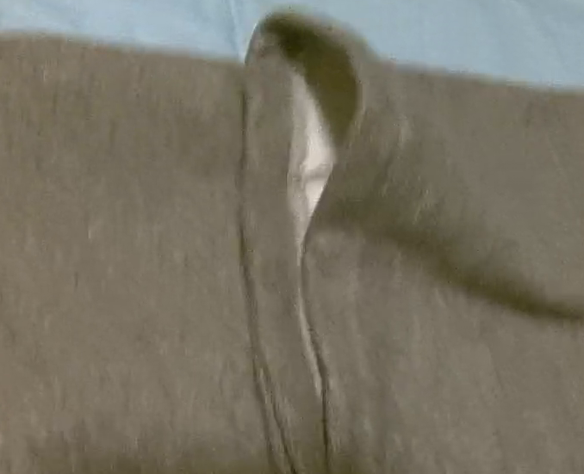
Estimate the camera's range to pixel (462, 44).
34.9 centimetres
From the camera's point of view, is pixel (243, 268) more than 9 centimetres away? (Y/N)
Y
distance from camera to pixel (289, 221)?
19.5 centimetres
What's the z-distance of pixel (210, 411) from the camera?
16.6 centimetres
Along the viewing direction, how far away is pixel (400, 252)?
19.6 centimetres
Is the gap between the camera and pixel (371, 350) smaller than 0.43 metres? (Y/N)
Y
